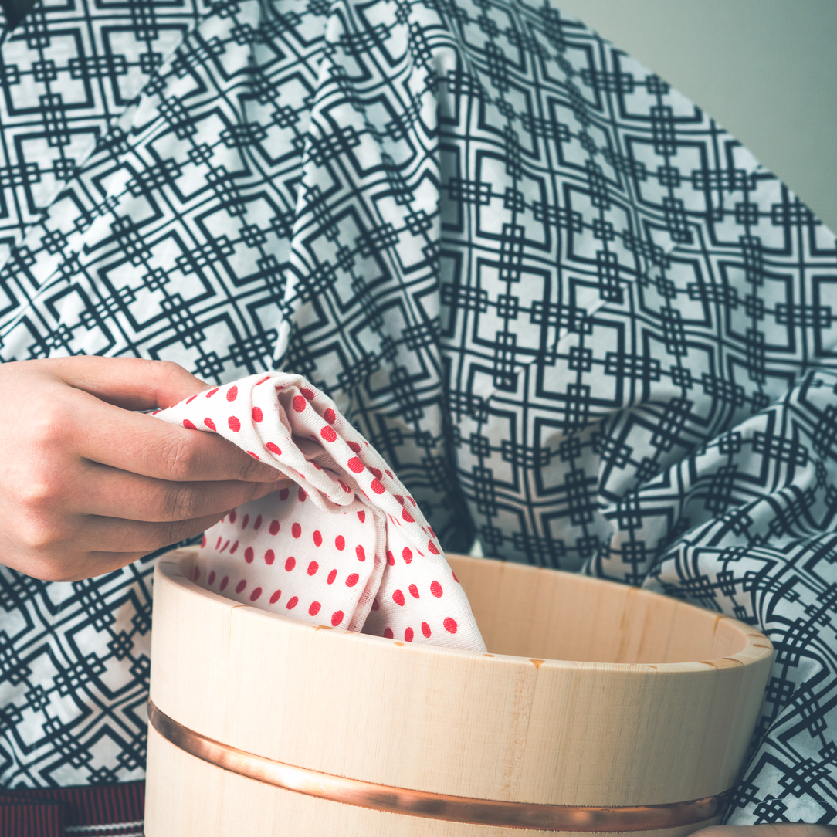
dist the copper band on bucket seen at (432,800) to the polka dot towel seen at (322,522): 119mm.
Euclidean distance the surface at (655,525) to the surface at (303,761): 257mm.
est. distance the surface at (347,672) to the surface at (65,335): 245mm.
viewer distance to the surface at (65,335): 514mm.
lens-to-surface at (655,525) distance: 528mm.
